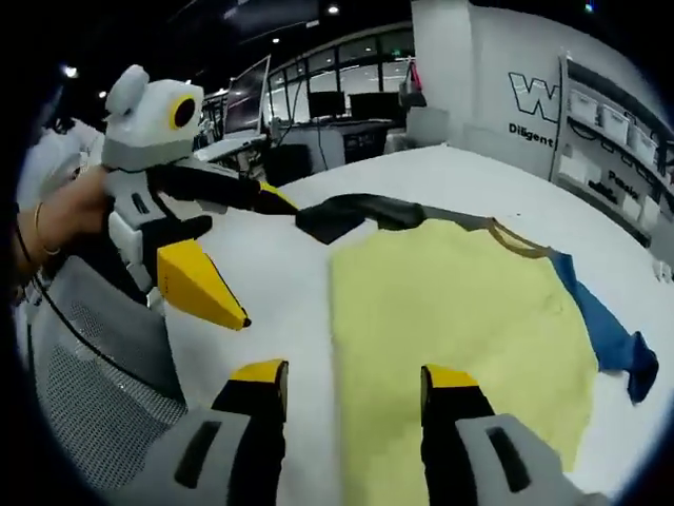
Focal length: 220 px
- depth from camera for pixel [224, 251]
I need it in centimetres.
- 31.5 cm
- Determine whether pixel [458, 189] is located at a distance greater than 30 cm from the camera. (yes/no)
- yes
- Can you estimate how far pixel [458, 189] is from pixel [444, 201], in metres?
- 0.100 m
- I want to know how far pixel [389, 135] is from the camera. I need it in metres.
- 1.937 m
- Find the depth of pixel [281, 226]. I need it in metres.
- 0.359 m
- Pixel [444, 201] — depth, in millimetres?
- 401 mm
